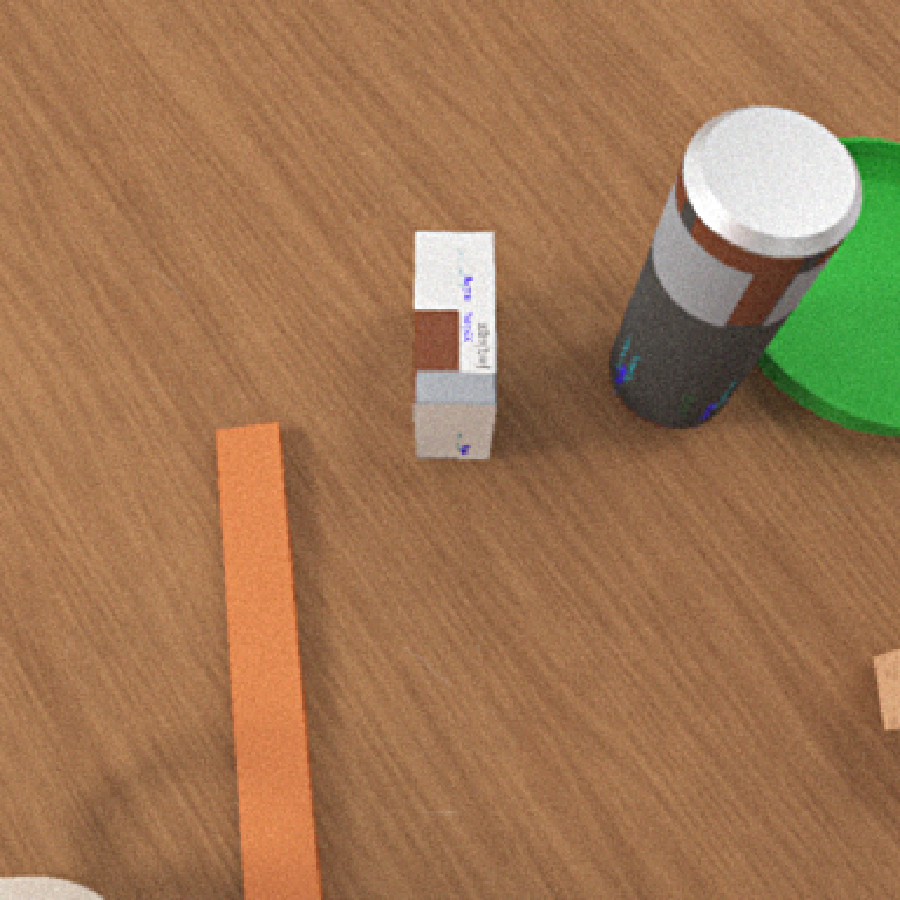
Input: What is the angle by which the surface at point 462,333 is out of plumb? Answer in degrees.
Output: ~90°
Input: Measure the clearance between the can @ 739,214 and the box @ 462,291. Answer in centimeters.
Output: ~5.0 centimetres
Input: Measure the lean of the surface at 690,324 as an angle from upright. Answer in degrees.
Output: ~0°
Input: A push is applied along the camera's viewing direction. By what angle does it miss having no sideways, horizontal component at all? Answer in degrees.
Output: ~21°
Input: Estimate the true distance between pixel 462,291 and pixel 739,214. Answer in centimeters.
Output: ~11.1 centimetres
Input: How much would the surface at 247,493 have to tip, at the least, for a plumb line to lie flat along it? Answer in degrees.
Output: ~90°
